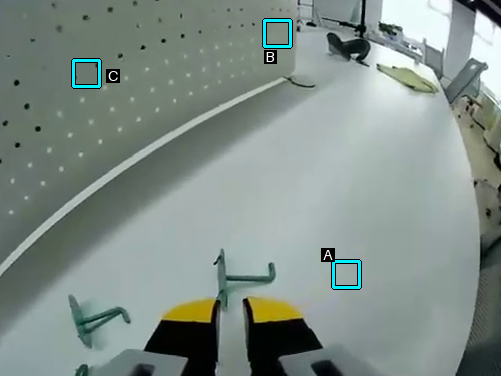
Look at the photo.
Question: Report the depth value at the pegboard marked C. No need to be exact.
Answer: 14 cm.

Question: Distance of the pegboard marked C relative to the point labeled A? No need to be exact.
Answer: 28 cm.

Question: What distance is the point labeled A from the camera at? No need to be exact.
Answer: 15 cm.

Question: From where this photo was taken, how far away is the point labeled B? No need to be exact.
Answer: 32 cm.

